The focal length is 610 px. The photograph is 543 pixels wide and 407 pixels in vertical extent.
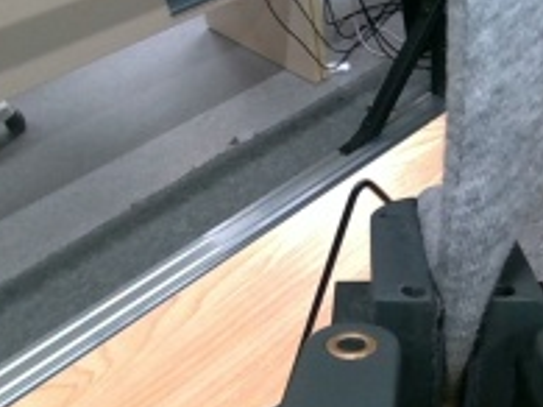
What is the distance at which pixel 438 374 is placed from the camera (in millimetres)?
80

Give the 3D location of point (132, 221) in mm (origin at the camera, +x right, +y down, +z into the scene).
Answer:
(-300, 41, 1402)

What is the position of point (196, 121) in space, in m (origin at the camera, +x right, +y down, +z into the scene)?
(-0.191, -0.217, 1.657)

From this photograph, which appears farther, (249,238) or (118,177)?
(118,177)

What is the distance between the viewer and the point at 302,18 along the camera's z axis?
162.4 cm

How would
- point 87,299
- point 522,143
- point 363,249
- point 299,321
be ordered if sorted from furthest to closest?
1. point 87,299
2. point 363,249
3. point 299,321
4. point 522,143

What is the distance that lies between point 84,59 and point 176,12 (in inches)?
8.83

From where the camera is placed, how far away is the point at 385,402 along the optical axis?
61mm

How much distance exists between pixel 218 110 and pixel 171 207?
0.380 metres

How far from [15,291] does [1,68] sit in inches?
17.24

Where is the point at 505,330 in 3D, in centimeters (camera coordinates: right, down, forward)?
(3.1, 1.7, 7.7)

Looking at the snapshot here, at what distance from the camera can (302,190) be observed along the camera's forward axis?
138.9 centimetres

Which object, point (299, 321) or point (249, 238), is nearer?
point (299, 321)

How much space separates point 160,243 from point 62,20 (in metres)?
0.477

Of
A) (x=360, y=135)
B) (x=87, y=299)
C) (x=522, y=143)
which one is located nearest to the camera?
(x=522, y=143)

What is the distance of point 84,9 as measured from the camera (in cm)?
127.0

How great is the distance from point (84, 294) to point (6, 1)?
0.562m

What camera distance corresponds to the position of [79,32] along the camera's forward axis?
1.287 m

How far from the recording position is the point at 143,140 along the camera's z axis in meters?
1.629

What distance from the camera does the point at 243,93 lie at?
5.655 ft

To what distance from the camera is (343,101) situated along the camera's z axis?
1621 millimetres

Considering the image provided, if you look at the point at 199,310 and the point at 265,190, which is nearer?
the point at 199,310

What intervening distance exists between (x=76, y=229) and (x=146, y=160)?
9.89 inches
